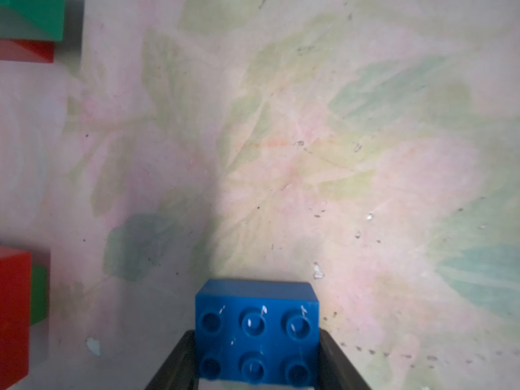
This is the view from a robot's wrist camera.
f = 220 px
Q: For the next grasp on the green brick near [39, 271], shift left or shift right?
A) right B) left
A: B)
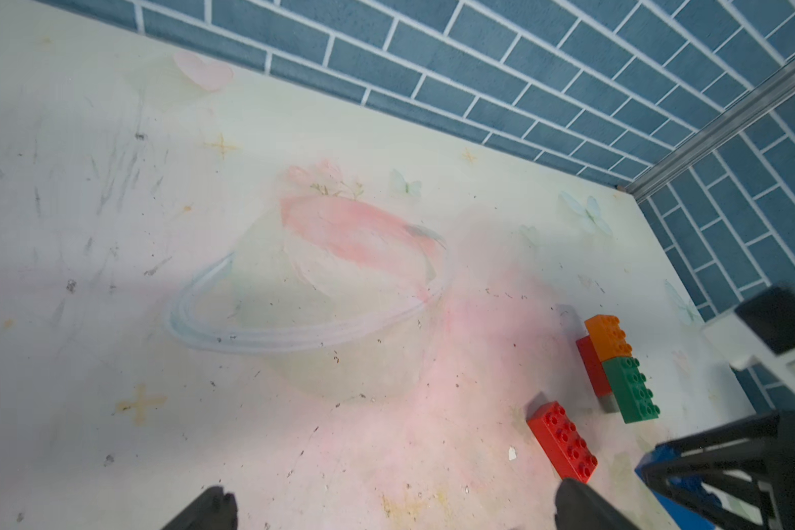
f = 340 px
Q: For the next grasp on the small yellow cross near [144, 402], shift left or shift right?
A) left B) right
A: A)
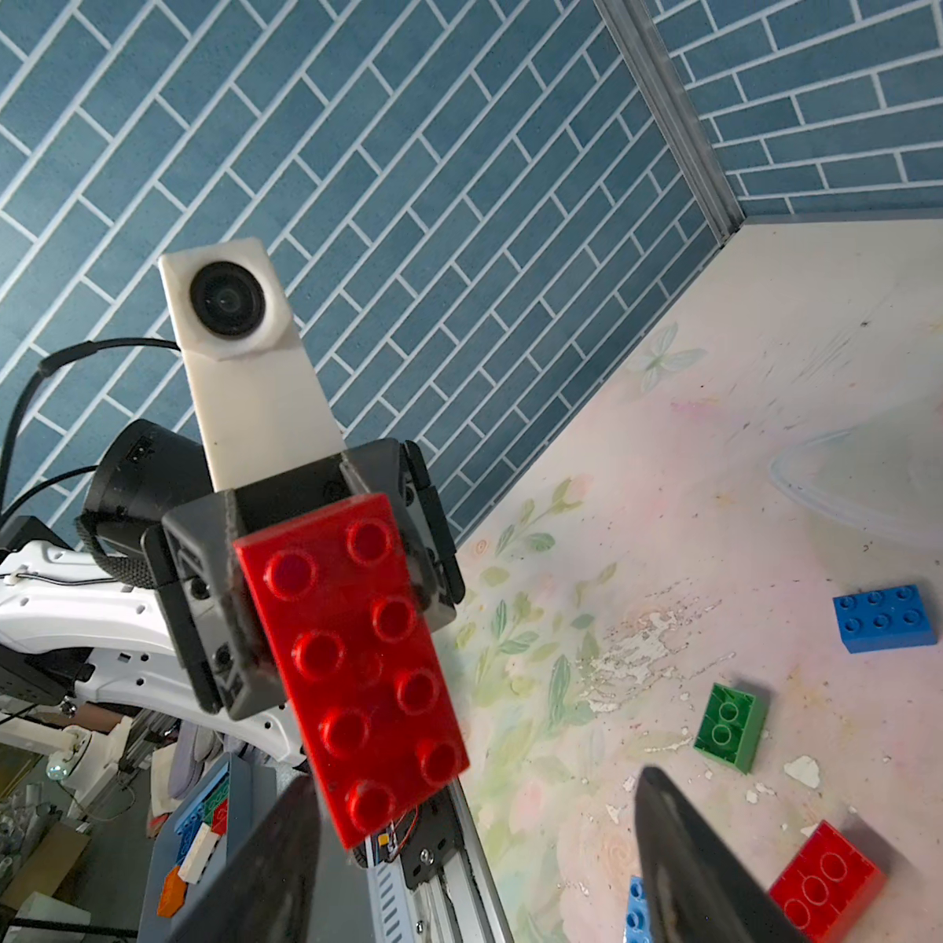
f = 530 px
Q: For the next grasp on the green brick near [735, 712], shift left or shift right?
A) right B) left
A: A)
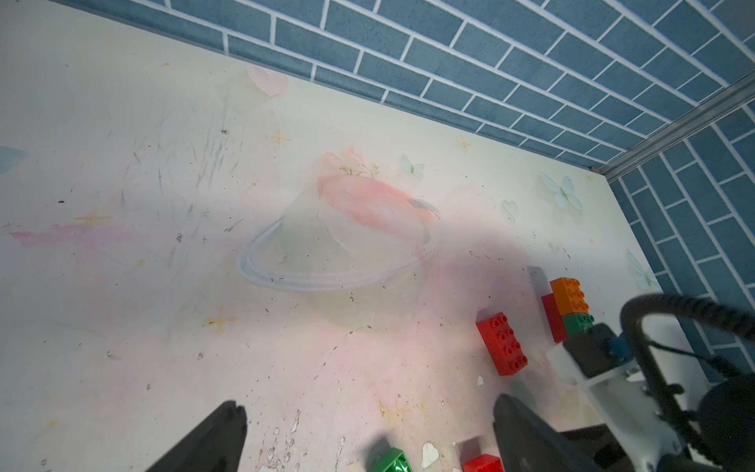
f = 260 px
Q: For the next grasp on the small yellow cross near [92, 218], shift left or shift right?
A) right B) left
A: B)
